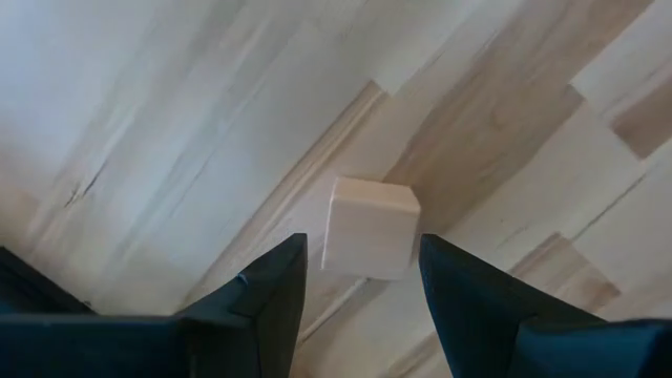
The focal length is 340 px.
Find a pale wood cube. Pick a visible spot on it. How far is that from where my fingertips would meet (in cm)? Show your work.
Where the fingertips would meet: pixel (369, 251), depth ≈ 11.0 cm
Pale wood cube: pixel (374, 208), depth ≈ 11.7 cm
Ahead = object depth - fingertip depth = 11.7 - 11.0 = 0.7 cm
Right of the fingertips ≈ 0.2 cm
Down from the fingertips ≈ -1.4 cm
Straight-line distance = sqrt(ahead^2 + right^2 + down^2) = sqrt(0.7^2 + 0.2^2 + (-1.4)^2) = 1.6 cm
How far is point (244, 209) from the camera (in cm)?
14.5
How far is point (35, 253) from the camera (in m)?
0.157
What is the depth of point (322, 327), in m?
0.159
